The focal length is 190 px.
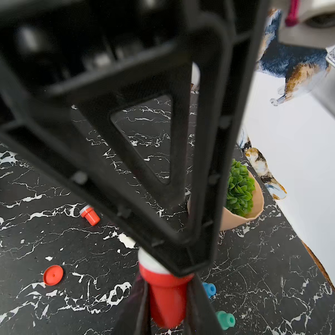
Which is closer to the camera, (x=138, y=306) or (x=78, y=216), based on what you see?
(x=138, y=306)

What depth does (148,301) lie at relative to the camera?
72mm

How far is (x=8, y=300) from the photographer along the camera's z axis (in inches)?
10.24

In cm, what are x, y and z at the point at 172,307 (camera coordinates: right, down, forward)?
(0.2, 5.5, 7.8)

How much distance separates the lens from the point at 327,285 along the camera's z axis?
0.483 meters

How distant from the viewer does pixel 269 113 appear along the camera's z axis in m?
0.605

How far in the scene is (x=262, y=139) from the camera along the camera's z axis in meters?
0.638

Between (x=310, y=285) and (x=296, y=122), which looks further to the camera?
(x=296, y=122)

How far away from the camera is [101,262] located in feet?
1.064

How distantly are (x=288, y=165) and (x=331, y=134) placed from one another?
13.1cm

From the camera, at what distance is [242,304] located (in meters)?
0.374

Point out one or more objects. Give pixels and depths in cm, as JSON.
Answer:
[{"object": "red stamp", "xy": [165, 289], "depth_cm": 7.6}]

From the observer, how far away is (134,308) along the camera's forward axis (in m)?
0.065

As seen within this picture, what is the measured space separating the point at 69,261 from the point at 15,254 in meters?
0.077

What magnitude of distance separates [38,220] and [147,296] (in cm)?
33.3

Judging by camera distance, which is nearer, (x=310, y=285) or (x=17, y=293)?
(x=17, y=293)

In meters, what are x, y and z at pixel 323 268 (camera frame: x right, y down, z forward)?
(0.441, 0.267, 0.517)

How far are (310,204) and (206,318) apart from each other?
0.618 m
